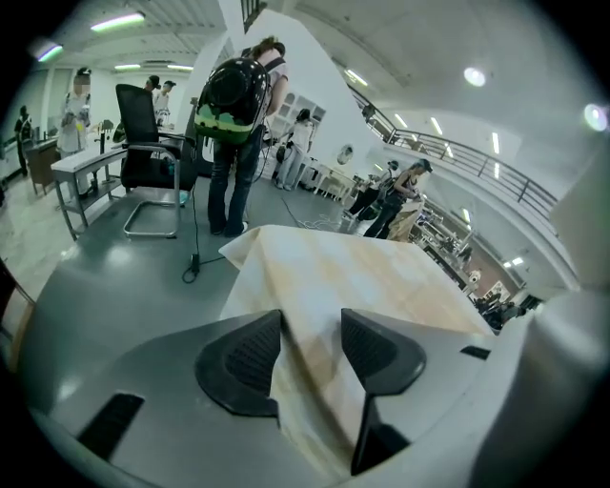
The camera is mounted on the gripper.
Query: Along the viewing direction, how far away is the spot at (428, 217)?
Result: 3.44 m.
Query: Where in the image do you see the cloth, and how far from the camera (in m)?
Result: (352, 272), 0.18 m
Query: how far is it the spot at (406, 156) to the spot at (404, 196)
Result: 3.77 m.
